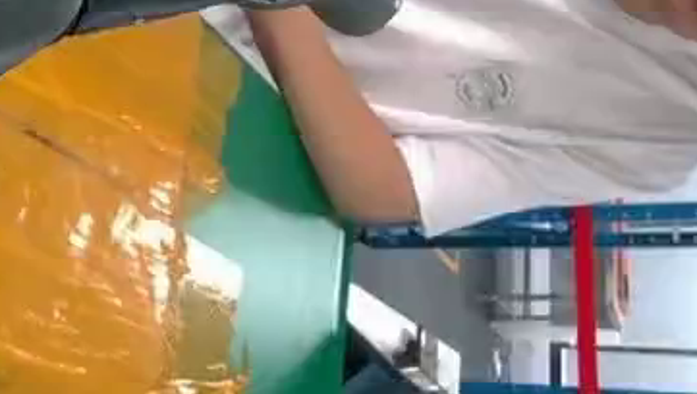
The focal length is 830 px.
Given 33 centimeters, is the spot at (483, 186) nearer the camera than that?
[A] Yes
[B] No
B
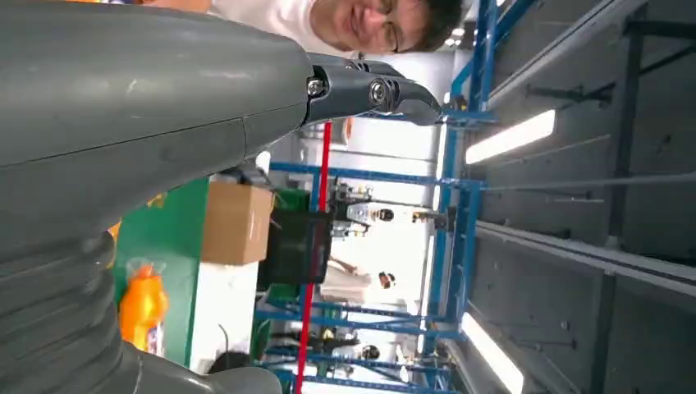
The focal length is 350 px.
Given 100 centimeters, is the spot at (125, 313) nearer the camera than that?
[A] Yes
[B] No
A
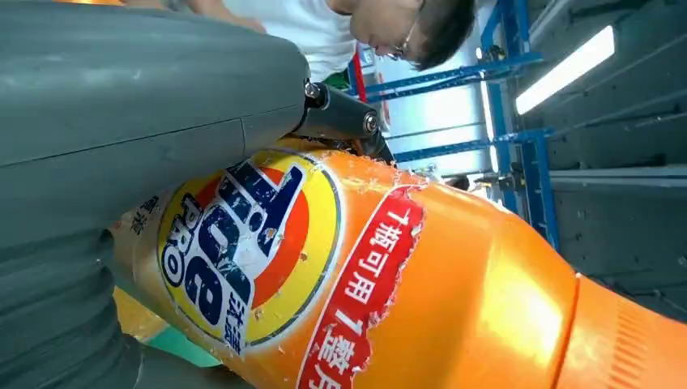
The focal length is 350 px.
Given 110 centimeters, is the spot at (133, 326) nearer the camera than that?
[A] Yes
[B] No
A
